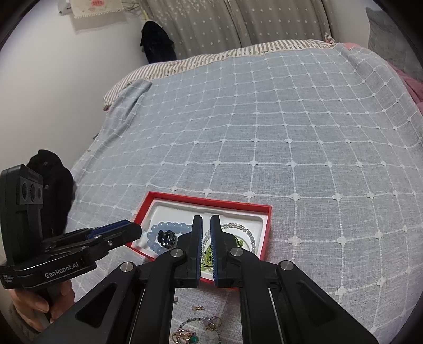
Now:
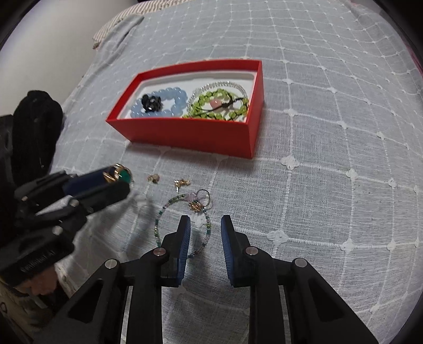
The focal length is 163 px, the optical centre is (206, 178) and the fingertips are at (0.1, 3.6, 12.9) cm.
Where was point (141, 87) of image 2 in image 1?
[154, 206]
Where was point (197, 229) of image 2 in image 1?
[210, 340]
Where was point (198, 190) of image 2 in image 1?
[211, 316]
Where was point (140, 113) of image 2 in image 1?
[156, 246]
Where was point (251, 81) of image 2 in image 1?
[259, 224]
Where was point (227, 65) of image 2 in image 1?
[237, 205]
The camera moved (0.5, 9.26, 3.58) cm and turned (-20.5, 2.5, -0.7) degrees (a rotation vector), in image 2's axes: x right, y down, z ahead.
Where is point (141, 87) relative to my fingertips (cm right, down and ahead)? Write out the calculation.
In image 1: (154, 206)
Lens distortion: too large to triangulate
Depth ≈ 20.3 cm
Right of the camera ≈ -9.8 cm
Down from the camera ≈ -13.7 cm
Offset = (right, down, depth) − fingertips = (-9.8, -13.7, 20.3) − (0.1, 3.6, 12.9) = (-9.9, -17.3, 7.4) cm
Between the fingers? no
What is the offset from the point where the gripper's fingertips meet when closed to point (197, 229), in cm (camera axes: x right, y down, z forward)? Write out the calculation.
In image 1: (210, 340)
Lens distortion: too large to triangulate
Depth ≈ 14.4 cm
Right of the camera = (x − centre x) × depth ÷ focal length = (197 − 206) × 14.4 ÷ 163 = -0.8 cm
Down from the camera = (y − centre y) × depth ÷ focal length = (229 − 178) × 14.4 ÷ 163 = 4.5 cm
Offset = (right, down, depth) − fingertips = (-0.8, 4.5, 14.4) − (0.1, 3.6, 12.9) = (-0.9, 0.9, 1.5) cm
Between the fingers? maybe
